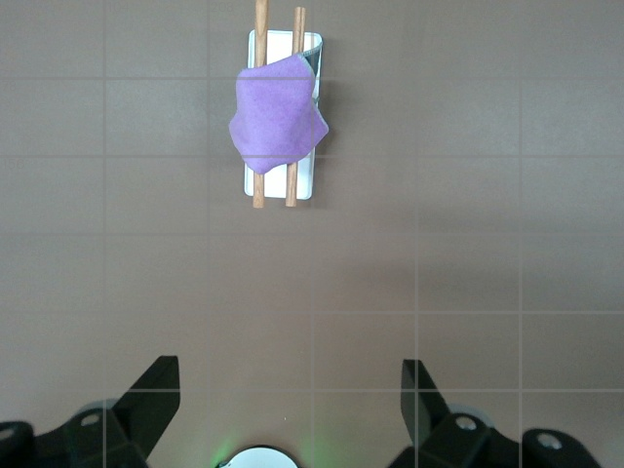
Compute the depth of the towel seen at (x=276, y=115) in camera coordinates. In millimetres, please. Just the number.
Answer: 442
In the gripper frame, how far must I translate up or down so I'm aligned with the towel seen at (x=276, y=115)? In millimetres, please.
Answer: up 181
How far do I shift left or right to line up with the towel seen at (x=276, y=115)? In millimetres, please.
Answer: left 36
